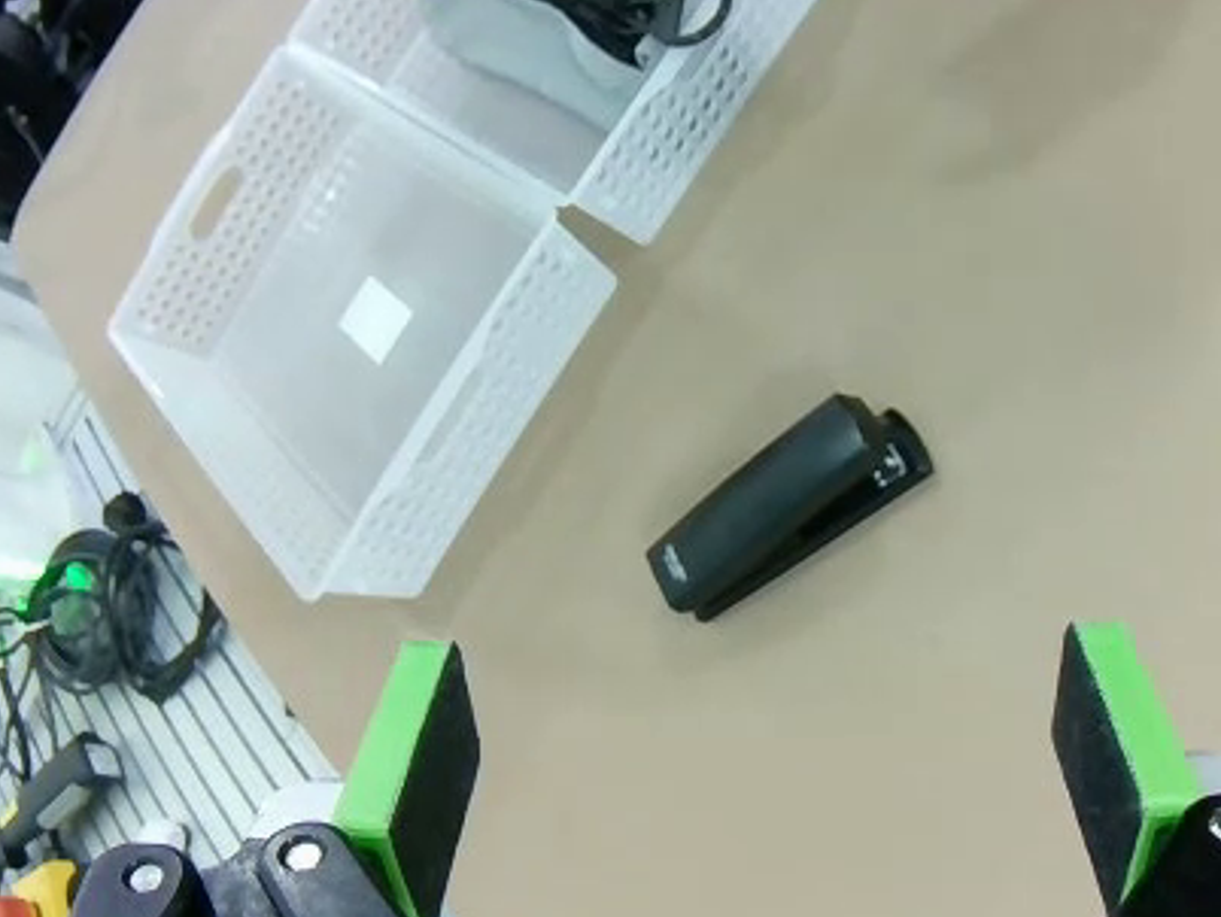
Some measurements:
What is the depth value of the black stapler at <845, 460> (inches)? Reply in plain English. Maybe 16.3 in.
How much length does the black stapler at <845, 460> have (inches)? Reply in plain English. I'd guess 4.8 in.
